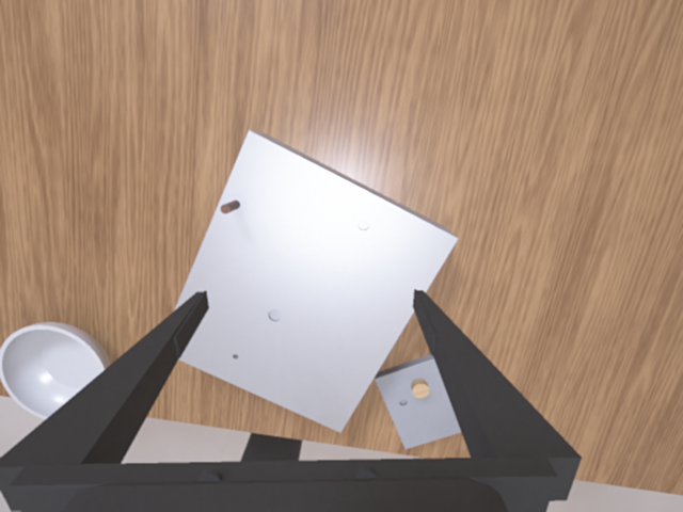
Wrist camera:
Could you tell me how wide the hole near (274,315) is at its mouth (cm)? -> 1.0
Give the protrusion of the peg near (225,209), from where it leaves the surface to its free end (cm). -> 2.4
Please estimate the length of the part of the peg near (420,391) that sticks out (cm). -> 0.9
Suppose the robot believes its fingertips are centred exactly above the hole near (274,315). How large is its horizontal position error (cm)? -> 7.0
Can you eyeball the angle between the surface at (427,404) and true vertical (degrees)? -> 90
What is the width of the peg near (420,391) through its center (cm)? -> 1.5
